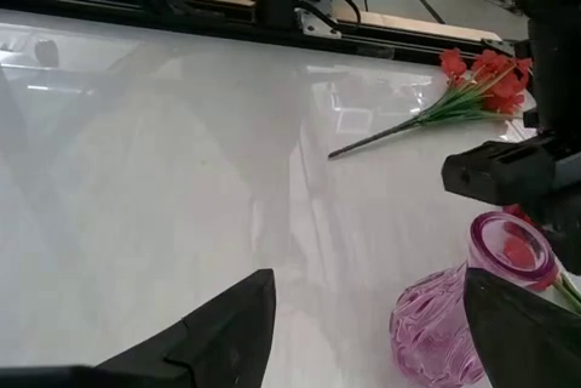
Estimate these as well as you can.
The planar move that aligns the end effector with the pink vase located at (436, 330) is 4.3 centimetres right and 7.0 centimetres down.
Moving straight along its axis, the tool tip reaches the level of the pink vase located at (436, 330) after 7.5 centimetres.
